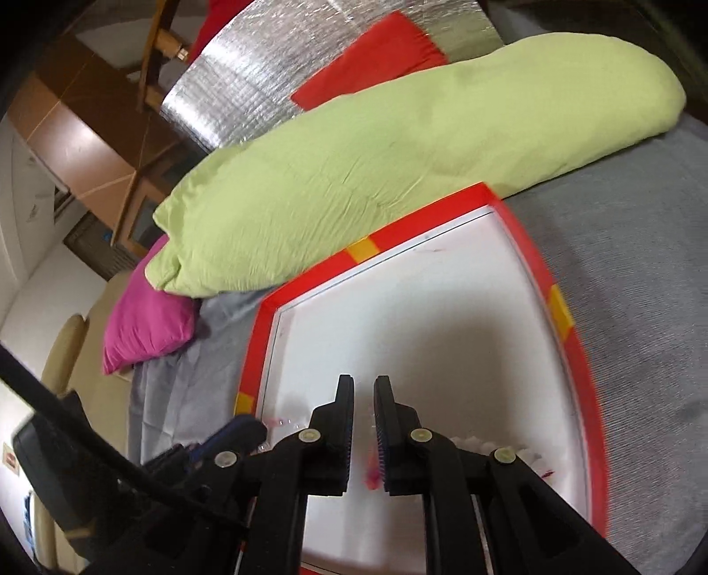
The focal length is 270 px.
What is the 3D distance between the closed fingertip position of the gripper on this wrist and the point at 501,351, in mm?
81

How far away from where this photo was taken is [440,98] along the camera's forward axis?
0.17 m

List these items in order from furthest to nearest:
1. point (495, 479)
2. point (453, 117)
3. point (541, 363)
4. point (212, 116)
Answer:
point (212, 116)
point (453, 117)
point (541, 363)
point (495, 479)

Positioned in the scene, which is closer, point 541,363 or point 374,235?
point 541,363

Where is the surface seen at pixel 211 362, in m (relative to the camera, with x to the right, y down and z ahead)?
(-0.259, 0.090, 0.425)

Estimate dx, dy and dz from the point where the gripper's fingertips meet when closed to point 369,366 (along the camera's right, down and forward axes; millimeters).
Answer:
(7, 3, 64)

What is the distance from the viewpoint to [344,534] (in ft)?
0.43

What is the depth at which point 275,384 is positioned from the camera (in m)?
0.26

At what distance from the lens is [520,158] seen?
16.8 cm

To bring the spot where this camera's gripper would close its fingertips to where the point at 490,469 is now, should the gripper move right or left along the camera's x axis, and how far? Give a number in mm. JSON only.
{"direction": "right", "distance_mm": 38}

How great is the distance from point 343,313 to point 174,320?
41.0cm

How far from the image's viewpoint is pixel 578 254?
135 millimetres

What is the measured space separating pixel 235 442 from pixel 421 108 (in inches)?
11.42

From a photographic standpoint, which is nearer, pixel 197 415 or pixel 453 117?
pixel 453 117

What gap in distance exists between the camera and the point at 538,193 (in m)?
0.18

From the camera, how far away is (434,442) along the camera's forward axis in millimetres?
77

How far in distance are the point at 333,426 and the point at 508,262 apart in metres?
0.15

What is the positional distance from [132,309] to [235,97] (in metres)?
0.69

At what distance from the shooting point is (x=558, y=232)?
5.99 inches

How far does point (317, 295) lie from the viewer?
284mm

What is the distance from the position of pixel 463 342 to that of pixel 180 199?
489 mm

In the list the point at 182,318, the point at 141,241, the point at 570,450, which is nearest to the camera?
the point at 570,450

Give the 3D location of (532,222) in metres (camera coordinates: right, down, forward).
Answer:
(0.135, -0.070, 0.172)

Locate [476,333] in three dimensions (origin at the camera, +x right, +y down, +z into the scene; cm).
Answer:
(7.2, 1.3, 15.4)

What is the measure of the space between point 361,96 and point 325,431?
0.947ft

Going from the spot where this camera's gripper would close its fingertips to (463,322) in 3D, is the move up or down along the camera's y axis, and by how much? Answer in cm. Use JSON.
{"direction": "up", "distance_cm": 3.0}

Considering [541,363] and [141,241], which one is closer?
[541,363]
